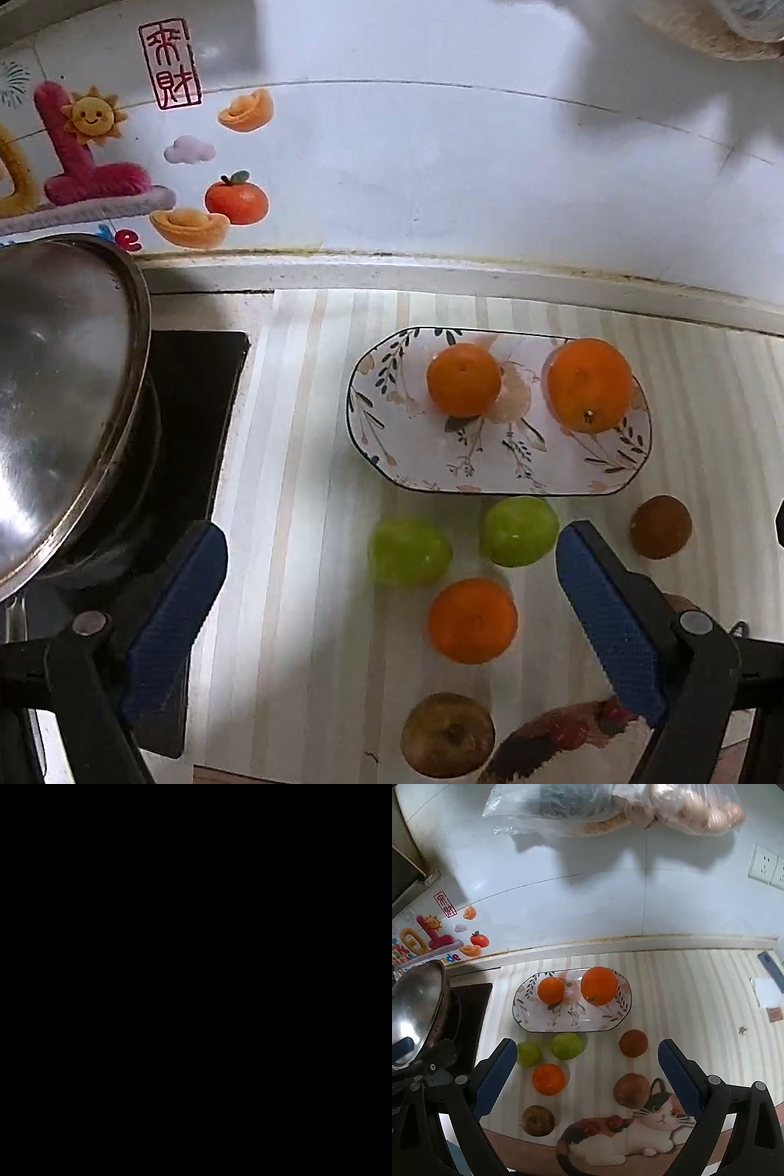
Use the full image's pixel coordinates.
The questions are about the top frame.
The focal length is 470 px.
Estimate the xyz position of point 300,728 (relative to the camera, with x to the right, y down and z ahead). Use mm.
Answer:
(-69, 256, 288)

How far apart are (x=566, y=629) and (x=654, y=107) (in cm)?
42.7

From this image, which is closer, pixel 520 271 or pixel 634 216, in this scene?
pixel 634 216

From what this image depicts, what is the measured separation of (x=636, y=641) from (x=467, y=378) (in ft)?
1.032

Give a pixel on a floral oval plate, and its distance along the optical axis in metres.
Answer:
(539,474), 0.384 metres

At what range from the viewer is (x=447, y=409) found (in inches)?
15.41

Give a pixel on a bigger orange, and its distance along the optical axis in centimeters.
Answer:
(589, 383), 35.3 centimeters

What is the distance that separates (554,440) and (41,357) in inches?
16.37

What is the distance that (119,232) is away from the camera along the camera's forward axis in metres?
0.425

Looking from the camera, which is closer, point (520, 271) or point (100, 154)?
point (100, 154)

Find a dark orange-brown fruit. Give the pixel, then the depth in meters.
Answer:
(659,526), 0.324 meters

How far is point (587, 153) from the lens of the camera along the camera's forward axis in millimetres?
333

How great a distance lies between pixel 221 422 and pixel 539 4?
427 mm

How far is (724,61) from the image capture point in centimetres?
22.3

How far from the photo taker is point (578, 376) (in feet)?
1.177

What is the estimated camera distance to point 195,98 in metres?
0.299

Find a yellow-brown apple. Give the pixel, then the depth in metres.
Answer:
(447, 733), 0.247 metres

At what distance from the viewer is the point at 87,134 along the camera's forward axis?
31.3 cm

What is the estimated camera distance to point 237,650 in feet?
1.036

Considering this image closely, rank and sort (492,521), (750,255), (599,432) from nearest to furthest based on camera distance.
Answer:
1. (492,521)
2. (599,432)
3. (750,255)

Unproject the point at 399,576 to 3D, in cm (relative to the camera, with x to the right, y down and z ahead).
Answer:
(0.5, 13.2, 31.6)
